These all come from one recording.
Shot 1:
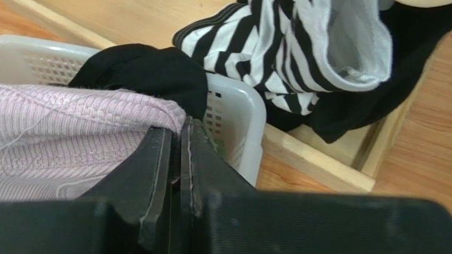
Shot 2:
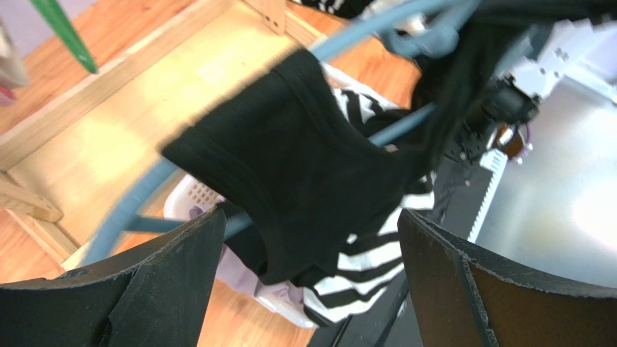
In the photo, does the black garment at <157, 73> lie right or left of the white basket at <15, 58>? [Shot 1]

right

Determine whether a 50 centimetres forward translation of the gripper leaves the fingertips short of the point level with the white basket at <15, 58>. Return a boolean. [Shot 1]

false

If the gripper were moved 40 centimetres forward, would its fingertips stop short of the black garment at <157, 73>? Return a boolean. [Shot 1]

false

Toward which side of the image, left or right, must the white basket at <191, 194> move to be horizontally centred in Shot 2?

right

